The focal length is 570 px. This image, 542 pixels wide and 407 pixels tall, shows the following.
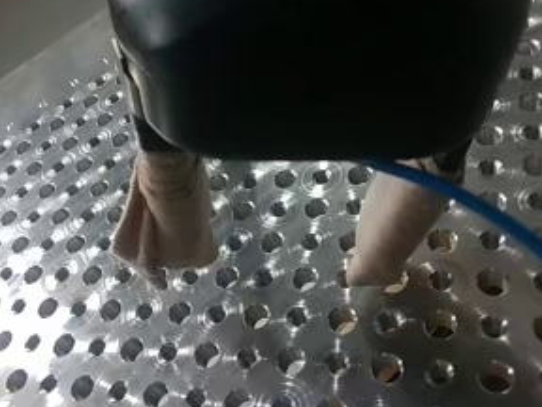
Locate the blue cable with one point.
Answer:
(527, 240)

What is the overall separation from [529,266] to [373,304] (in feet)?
0.15

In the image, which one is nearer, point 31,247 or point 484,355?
point 484,355

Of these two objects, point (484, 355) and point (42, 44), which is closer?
point (484, 355)

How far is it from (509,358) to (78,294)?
148 mm

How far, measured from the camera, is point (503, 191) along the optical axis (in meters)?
0.18

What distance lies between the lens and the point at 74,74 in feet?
1.00

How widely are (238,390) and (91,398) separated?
0.167 feet

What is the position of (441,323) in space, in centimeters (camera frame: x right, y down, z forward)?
(4.9, 3.4, 16.5)

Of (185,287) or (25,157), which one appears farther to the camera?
(25,157)

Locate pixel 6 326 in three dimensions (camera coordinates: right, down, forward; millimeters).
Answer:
(-100, 47, 214)

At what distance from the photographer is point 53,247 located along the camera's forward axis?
23.1 centimetres

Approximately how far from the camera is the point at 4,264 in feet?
0.77

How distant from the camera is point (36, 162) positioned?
0.27 m

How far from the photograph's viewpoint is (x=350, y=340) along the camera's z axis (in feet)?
0.55

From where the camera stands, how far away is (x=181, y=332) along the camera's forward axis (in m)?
0.19

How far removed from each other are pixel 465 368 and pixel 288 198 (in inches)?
3.32

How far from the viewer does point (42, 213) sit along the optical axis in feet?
0.81
